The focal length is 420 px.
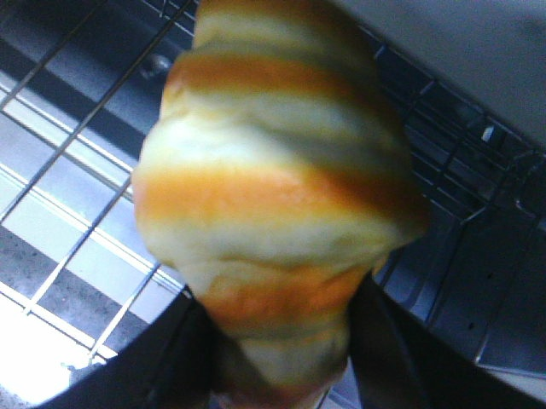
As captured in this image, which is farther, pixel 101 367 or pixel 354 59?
pixel 354 59

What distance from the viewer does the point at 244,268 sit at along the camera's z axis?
0.276ft

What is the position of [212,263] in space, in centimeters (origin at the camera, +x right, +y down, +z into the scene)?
(-1.2, 1.4, 8.6)

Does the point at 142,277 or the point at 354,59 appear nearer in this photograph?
the point at 354,59

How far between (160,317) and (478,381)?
59 millimetres

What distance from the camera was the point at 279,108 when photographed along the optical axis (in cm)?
8.3

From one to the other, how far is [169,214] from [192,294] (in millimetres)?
20

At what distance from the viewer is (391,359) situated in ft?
0.258

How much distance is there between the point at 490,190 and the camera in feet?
0.782

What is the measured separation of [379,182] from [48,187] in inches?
6.49

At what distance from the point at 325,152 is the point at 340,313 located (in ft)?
0.127

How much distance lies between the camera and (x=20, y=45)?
0.202m

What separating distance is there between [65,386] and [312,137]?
0.543 ft

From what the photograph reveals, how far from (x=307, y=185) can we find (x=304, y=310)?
2.7 cm

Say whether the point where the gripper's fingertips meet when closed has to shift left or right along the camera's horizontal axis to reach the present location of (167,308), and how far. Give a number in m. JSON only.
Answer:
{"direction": "left", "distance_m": 0.025}

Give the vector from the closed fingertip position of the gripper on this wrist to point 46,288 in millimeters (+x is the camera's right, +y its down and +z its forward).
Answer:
(-103, 10, 72)

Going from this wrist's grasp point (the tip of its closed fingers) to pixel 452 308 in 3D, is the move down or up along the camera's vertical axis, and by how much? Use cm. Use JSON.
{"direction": "down", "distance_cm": 2.2}

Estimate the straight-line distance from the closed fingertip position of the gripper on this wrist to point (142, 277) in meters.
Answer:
0.104

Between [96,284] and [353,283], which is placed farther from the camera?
[96,284]

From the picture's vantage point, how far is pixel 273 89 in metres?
0.084

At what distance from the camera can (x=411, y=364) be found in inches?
2.79

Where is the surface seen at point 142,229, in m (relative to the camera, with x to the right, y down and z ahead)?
(-0.028, 0.008, 0.091)

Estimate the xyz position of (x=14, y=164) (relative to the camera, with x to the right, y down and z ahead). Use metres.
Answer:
(-0.116, -0.013, 0.192)

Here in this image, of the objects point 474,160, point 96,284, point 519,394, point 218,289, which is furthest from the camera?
point 474,160

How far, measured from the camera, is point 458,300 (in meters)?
0.200

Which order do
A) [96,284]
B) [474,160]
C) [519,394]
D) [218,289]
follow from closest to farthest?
1. [519,394]
2. [218,289]
3. [96,284]
4. [474,160]

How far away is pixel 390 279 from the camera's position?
0.707 feet
